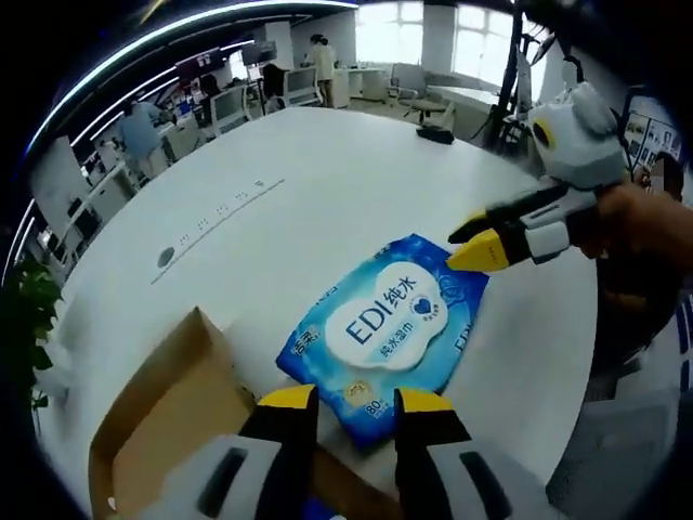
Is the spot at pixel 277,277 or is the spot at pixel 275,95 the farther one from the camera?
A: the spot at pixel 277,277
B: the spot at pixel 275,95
B
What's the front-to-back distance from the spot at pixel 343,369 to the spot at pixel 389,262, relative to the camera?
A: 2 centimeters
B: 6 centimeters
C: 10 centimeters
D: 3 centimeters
B
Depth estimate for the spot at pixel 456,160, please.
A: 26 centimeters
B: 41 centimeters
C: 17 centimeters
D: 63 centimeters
B
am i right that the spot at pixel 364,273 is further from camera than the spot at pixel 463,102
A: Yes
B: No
B
